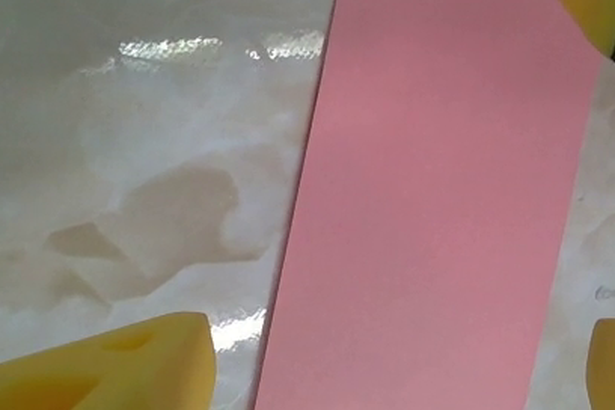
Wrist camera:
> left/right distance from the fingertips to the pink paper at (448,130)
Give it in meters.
0.013 meters right
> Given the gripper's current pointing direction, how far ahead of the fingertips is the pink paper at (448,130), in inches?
3.3 inches
